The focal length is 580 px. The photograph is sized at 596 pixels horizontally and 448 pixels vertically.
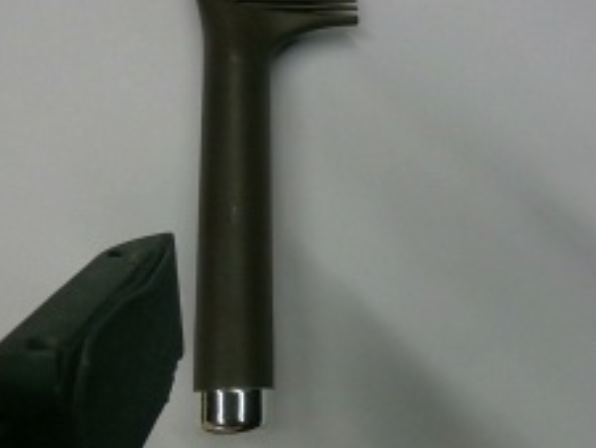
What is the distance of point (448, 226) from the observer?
0.16 m

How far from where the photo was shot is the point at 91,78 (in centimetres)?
17.4

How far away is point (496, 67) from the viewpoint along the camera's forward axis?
0.17 metres

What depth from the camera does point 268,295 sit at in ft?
0.45

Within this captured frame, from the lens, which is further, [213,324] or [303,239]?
[303,239]

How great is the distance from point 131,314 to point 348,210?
0.09 m

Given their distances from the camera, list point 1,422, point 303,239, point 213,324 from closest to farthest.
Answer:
point 1,422, point 213,324, point 303,239

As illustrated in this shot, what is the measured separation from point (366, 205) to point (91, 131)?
0.266ft

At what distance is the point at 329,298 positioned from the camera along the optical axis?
15.3cm

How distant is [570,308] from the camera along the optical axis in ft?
0.49

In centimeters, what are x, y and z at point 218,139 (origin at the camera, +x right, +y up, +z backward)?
(-2.0, 2.2, -14.9)

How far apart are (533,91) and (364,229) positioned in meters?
0.07

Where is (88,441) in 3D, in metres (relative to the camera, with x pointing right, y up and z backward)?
(-0.023, -0.024, -0.065)

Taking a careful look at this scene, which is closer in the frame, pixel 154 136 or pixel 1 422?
pixel 1 422

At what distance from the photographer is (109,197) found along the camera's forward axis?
0.16 meters

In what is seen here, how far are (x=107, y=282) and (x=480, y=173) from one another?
0.11 meters

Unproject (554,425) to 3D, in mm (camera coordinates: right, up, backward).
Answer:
(66, -52, -141)

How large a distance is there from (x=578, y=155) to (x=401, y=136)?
51 mm

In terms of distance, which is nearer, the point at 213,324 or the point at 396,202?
the point at 213,324

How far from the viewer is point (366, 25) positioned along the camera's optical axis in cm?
17.4

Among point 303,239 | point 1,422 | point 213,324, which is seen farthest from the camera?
point 303,239

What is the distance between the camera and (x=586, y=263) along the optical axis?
0.496 ft

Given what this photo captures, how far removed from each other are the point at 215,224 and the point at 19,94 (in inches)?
3.09
